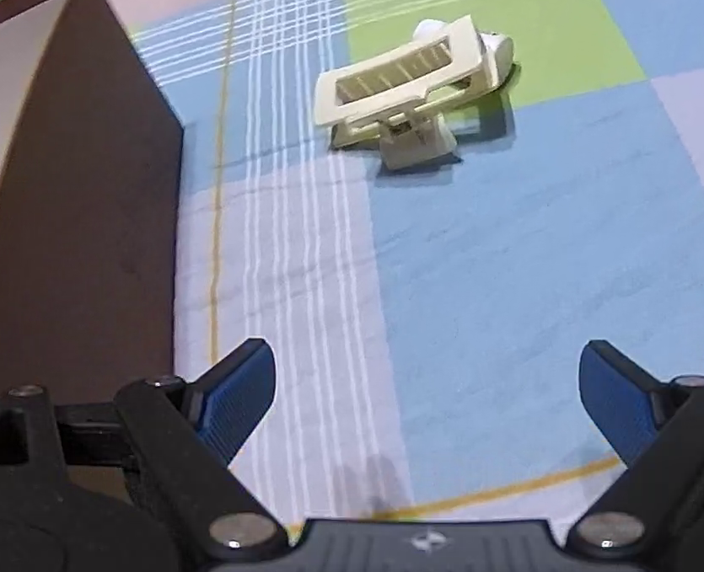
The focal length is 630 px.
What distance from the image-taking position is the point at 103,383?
0.213 m

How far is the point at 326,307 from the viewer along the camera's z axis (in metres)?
0.265

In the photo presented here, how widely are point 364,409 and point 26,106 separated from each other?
16.7 centimetres

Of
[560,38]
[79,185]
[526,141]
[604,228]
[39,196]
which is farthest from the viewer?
[560,38]

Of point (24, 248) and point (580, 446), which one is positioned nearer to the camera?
point (24, 248)

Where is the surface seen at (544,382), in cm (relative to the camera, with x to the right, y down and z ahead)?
(7.0, 3.7, 22.5)

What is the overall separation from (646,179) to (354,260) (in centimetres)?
13.4

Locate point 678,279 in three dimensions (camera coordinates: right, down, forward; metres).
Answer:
(0.130, 0.000, 0.228)

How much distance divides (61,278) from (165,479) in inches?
5.82

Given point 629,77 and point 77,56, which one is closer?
point 77,56

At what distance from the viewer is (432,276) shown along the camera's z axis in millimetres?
259

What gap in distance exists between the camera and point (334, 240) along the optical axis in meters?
0.280

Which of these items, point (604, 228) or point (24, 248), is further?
point (604, 228)

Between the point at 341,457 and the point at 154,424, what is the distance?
153 mm

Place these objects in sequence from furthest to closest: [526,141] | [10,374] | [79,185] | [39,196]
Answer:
[526,141] > [79,185] > [39,196] > [10,374]

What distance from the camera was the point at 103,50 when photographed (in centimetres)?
25.6

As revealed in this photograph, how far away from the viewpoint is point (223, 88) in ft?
1.151

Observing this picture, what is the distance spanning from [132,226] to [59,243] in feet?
0.196

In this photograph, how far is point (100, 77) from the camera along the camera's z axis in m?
0.251

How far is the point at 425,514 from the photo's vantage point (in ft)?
0.708

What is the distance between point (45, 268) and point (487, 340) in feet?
0.536

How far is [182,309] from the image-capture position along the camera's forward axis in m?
0.283

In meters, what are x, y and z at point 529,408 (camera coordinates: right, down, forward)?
(0.064, 0.047, 0.222)
